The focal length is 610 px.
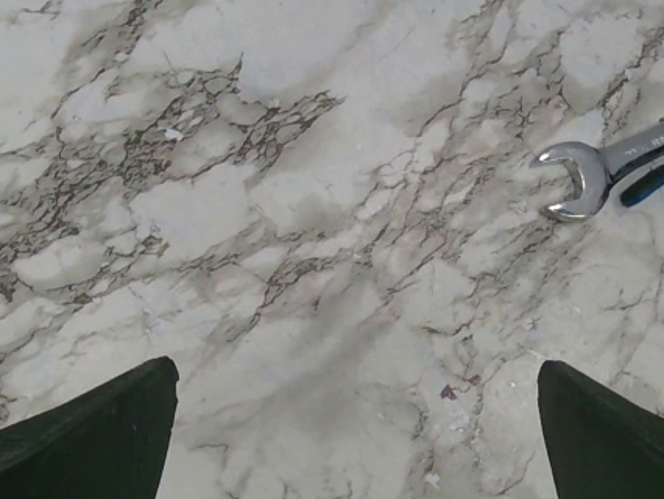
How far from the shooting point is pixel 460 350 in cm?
32.7

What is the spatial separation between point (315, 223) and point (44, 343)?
0.467 feet

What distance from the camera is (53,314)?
0.297 meters

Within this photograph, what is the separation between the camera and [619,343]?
343 mm

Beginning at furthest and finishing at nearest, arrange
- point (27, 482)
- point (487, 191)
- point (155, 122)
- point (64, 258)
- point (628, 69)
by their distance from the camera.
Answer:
point (628, 69) > point (487, 191) > point (155, 122) > point (64, 258) > point (27, 482)

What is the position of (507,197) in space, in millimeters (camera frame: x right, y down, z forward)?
(101, -30, 349)

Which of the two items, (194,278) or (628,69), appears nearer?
(194,278)

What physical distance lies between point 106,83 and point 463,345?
229 millimetres

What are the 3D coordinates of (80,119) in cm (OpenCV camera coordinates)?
(-12.4, -6.4, 31.7)

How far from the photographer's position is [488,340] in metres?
0.330

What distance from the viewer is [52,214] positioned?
306 mm

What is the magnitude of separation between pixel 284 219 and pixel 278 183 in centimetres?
1.9

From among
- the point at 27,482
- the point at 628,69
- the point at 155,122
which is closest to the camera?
the point at 27,482

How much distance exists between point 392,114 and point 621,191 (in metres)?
0.149

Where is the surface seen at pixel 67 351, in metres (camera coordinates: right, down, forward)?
(-0.124, 0.048, 0.294)

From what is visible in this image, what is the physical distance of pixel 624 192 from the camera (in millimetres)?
357

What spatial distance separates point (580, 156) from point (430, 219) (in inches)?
3.99

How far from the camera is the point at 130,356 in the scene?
29.8cm

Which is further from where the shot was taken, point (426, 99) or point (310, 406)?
point (426, 99)

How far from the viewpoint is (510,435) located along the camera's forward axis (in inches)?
12.66

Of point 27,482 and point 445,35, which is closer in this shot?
point 27,482

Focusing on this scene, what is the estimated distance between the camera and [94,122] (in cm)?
31.8

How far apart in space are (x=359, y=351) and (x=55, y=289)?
0.150 meters
